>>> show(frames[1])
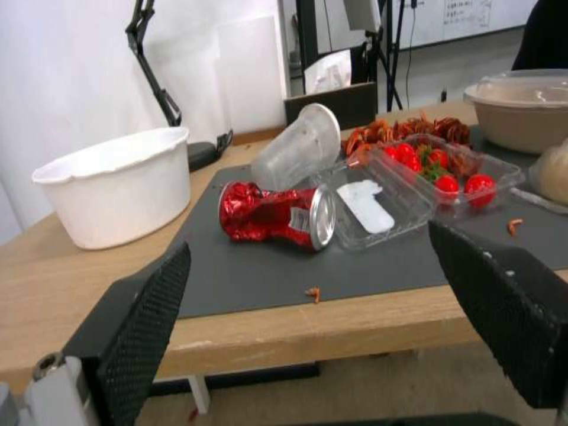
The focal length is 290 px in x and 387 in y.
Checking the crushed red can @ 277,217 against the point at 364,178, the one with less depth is the crushed red can @ 277,217.
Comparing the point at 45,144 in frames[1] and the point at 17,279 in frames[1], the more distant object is the point at 45,144 in frames[1].
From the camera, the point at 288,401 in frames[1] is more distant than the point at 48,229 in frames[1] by 51.8 cm.
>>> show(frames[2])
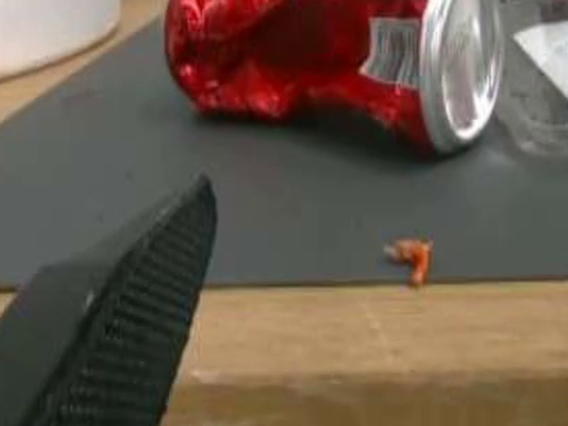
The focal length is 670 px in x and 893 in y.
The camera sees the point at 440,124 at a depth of 22.5 cm.
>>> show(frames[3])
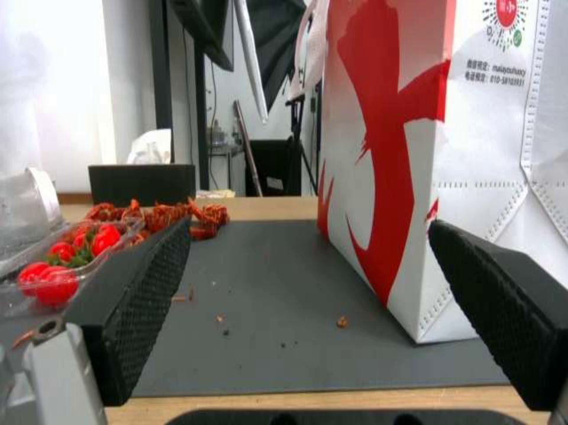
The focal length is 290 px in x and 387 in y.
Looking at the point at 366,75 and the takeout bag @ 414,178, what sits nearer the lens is the takeout bag @ 414,178.
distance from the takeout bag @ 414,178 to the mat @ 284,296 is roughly 15.6 cm
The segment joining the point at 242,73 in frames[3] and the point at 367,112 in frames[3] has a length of 247.8 cm.
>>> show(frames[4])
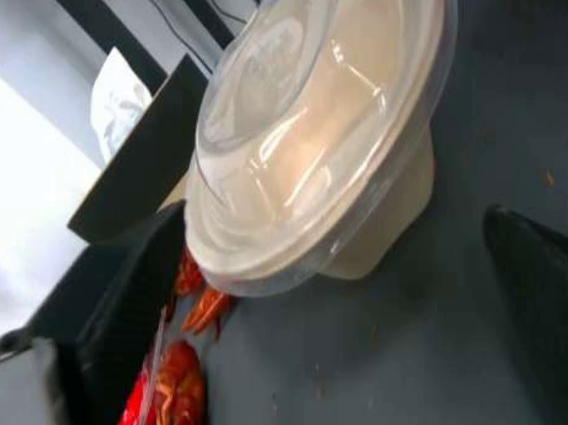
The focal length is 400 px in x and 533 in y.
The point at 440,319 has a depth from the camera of 15.1 cm.
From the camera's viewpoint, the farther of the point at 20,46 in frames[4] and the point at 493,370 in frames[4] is the point at 20,46 in frames[4].
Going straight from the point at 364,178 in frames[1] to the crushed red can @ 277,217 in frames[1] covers 17.3 cm.
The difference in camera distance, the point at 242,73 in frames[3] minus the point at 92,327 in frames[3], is 247.7 cm.
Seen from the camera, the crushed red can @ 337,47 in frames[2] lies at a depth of 25.4 cm.
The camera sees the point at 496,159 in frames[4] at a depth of 16.3 cm.
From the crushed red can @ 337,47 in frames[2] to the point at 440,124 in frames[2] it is 5.1 cm.
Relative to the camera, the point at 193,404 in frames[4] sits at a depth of 22.0 cm.
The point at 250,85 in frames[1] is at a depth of 75.7 cm.
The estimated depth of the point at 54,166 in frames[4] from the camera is 60.0 cm.
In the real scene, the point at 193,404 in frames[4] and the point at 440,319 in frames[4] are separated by 13.8 cm, point to point.
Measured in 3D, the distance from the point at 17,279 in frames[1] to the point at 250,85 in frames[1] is 56.3 cm.
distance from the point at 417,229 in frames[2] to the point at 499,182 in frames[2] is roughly 3.8 cm
